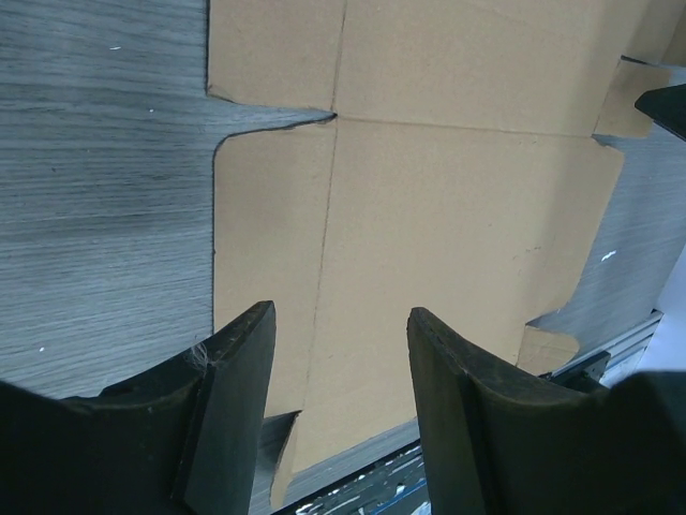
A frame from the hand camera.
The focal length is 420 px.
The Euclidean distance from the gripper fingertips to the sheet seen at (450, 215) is 15 cm.
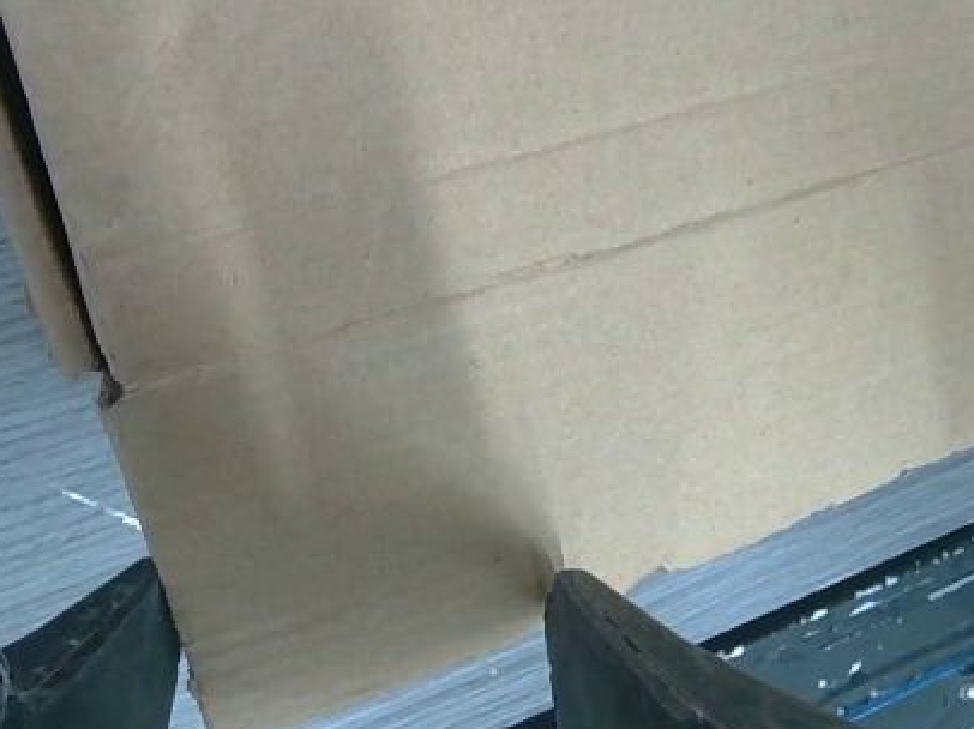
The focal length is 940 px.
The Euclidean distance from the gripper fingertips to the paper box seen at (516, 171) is 6 cm.
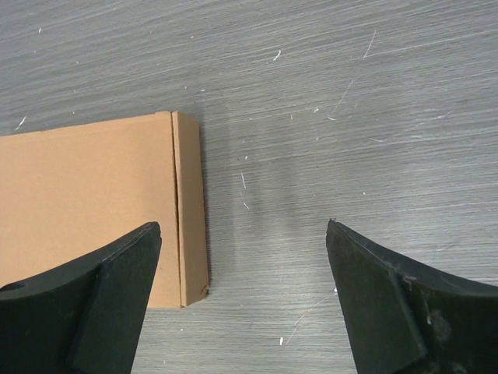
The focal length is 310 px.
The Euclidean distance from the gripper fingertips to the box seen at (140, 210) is 17 cm.
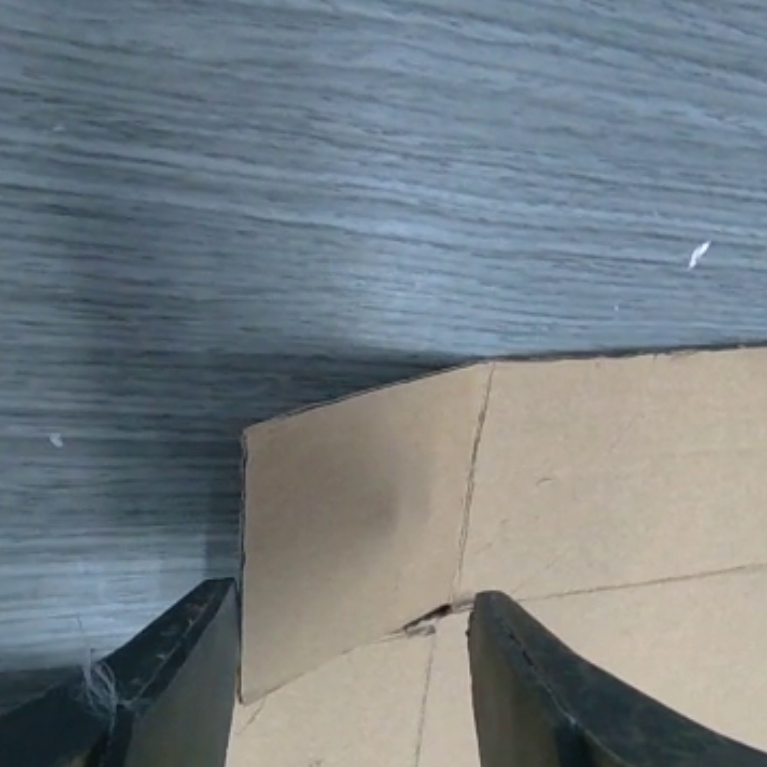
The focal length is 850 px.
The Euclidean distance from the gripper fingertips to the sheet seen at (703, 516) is 10 cm.
